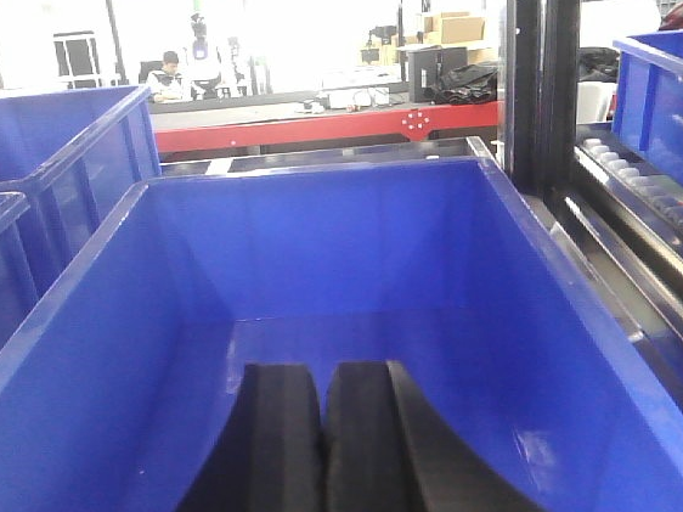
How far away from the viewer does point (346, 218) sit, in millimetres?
603 millimetres
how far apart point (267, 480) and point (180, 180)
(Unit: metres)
0.534 metres
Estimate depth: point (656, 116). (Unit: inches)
36.2 inches
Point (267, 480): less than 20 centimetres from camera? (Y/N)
Y
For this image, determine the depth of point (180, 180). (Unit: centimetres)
58.3 centimetres
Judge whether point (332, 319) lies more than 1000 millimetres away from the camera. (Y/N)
N
